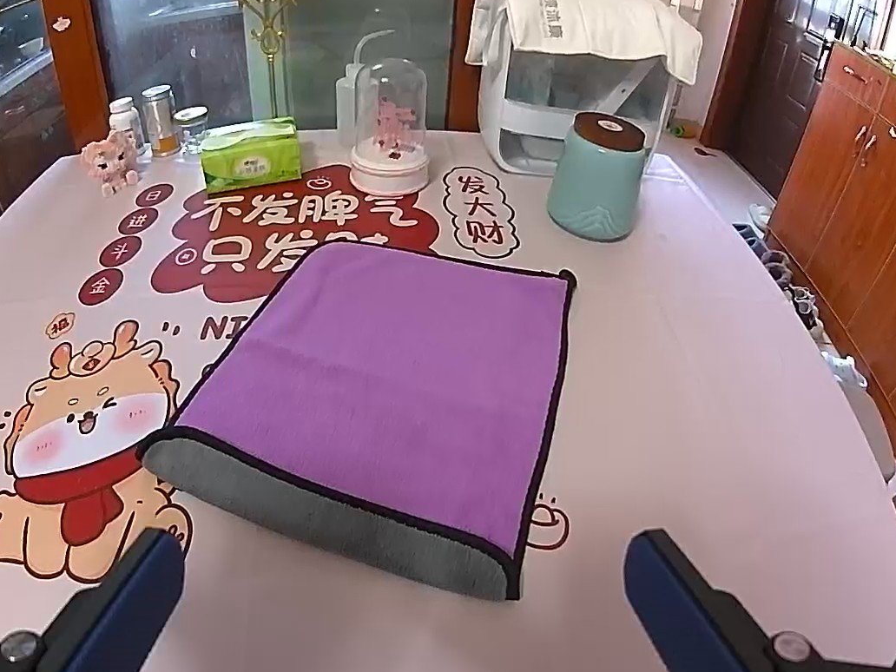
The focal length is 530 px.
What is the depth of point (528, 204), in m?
0.66
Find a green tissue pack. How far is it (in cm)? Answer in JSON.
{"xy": [253, 153], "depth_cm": 63.1}
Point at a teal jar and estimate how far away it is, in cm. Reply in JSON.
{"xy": [596, 181], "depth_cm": 55.1}
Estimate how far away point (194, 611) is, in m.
0.31
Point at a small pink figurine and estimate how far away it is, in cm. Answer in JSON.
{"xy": [108, 162], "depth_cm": 64.1}
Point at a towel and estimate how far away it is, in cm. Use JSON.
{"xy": [392, 388], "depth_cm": 44.2}
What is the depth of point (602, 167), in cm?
53.8
